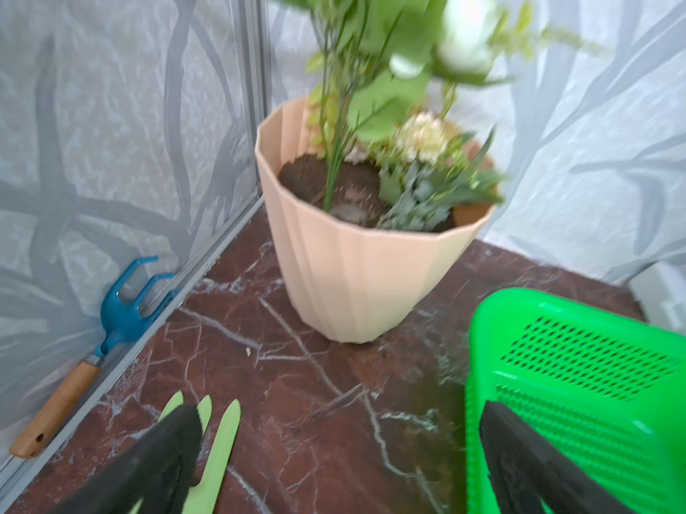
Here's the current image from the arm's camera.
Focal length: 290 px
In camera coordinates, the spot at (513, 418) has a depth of 3.2 in.
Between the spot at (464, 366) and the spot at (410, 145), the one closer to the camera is the spot at (410, 145).
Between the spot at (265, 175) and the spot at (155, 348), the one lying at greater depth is the spot at (155, 348).
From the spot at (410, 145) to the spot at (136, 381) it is 12.5 in.
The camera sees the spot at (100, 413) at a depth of 9.9 in.
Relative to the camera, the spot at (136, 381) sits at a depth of 10.6 in.
